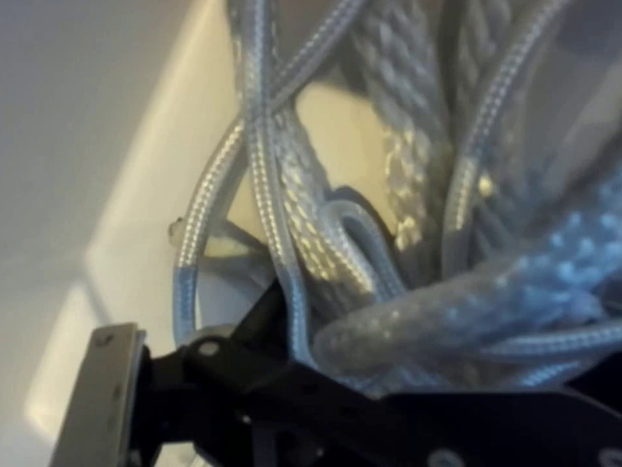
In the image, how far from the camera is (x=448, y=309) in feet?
0.376

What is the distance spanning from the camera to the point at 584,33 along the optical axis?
4.67 inches

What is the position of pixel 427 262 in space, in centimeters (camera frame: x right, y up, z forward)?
(3.5, -0.9, 14.1)

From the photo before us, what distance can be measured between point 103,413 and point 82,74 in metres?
0.096

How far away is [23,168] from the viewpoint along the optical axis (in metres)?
0.144

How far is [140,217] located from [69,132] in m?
0.034

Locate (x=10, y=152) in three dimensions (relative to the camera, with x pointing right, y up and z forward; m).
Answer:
(-0.085, 0.023, 0.139)

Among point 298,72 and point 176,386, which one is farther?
point 298,72

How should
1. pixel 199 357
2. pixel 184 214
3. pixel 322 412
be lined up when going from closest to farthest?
pixel 322 412 < pixel 199 357 < pixel 184 214

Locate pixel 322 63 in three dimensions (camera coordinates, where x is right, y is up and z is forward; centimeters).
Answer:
(0.3, 4.7, 13.3)

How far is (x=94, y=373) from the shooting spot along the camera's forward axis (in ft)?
0.336

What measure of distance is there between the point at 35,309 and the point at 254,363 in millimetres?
119

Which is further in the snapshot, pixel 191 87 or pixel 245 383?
pixel 191 87

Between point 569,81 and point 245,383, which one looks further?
point 569,81

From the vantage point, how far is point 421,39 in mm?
125

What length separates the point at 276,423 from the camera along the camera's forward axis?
0.091 metres

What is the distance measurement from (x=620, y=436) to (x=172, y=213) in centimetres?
13.6

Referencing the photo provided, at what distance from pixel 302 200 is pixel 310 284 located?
0.025 metres

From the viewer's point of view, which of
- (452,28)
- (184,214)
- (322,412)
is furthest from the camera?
(184,214)

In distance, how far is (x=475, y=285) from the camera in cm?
11.2

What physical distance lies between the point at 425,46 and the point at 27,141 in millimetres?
115

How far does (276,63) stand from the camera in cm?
13.1

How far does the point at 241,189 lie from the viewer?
15.0 centimetres
